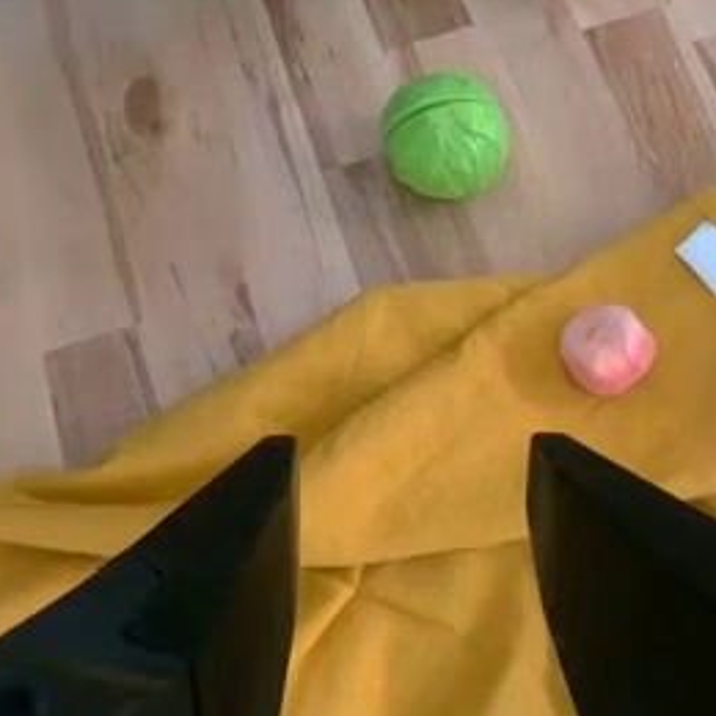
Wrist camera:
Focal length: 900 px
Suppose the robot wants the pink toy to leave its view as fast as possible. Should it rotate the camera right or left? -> left
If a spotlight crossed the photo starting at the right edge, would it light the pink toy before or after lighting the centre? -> before
